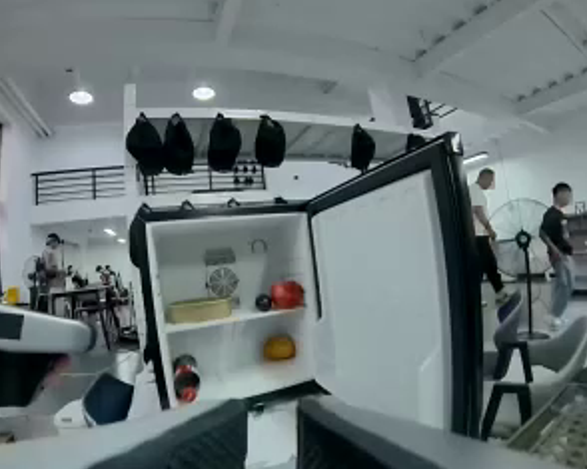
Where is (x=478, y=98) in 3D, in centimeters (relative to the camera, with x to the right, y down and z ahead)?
(247.2, -182.1, 355.3)

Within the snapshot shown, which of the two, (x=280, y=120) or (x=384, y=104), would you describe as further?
(x=384, y=104)

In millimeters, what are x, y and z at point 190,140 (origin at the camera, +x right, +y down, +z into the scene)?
(-469, -437, 1312)

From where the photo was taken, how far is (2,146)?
13.255 ft

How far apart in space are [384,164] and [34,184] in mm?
6085

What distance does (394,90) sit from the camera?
285.7 cm

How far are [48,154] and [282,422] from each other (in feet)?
20.02

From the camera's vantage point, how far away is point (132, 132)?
116.0cm

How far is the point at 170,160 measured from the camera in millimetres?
1252

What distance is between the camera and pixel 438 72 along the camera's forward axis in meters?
3.21

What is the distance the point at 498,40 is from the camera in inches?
98.98

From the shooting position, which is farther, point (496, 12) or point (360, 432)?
point (496, 12)

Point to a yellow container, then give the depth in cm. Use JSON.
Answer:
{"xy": [202, 312], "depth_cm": 70.1}

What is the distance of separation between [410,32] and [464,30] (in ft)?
1.73

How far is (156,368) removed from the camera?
586mm

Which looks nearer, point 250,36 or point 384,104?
point 250,36

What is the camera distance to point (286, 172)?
7.164ft

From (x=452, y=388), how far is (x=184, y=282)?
27.49 inches
